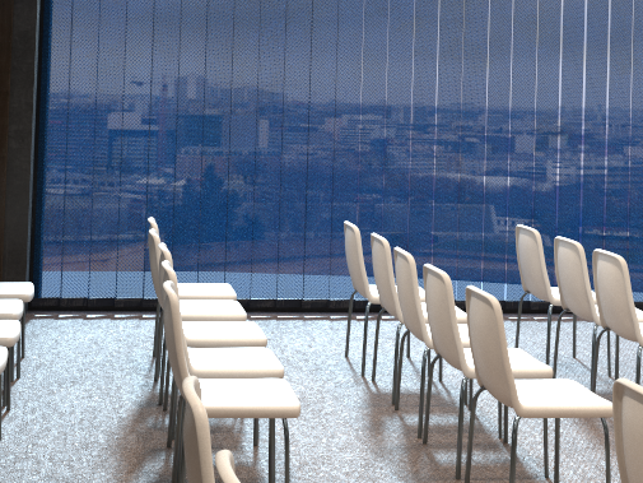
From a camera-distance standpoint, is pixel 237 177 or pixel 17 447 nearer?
pixel 17 447

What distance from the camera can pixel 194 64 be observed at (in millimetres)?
8439

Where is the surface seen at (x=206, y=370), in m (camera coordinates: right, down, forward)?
(-0.50, 0.55, 4.97)

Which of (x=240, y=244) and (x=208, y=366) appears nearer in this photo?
(x=208, y=366)

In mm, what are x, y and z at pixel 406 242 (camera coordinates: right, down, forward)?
(670, -1, 8944)

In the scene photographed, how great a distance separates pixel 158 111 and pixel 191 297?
2.16 metres

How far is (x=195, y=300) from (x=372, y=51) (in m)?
2.87

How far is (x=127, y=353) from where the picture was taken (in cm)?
730

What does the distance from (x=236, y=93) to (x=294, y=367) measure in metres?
2.40

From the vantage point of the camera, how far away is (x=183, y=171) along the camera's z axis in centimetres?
851

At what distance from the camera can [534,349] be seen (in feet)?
26.0

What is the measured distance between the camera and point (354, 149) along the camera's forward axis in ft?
28.8

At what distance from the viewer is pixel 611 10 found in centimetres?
899

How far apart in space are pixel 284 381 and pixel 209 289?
2338 millimetres

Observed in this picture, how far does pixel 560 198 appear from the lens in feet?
29.8

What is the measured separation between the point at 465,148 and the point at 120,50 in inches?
111

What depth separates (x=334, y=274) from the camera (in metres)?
8.83

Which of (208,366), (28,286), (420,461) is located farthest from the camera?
(28,286)

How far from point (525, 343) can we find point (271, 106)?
2553 mm

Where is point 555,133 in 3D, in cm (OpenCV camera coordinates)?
(189, -88, 907)

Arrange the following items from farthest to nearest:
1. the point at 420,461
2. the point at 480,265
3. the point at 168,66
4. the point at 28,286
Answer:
1. the point at 480,265
2. the point at 168,66
3. the point at 28,286
4. the point at 420,461

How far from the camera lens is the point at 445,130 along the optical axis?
886 centimetres

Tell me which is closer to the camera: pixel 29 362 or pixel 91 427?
pixel 91 427
